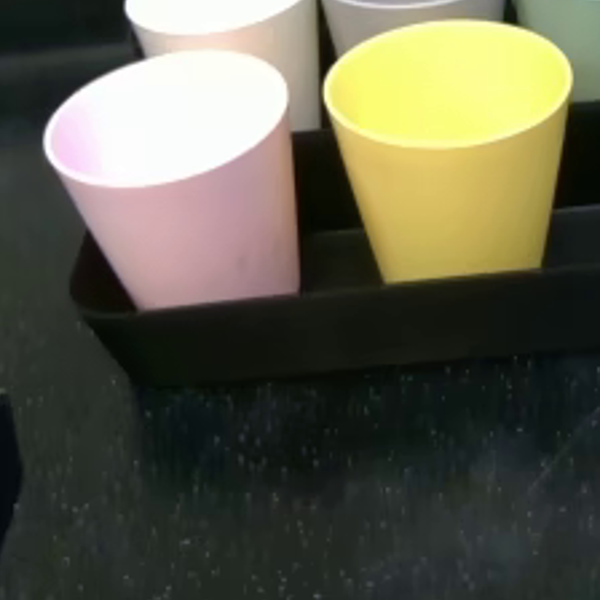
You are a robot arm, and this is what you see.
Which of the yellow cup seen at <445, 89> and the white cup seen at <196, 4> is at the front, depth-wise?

the yellow cup

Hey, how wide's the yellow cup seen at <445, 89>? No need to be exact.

around 63 millimetres

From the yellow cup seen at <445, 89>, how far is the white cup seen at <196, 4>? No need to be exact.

around 129 millimetres

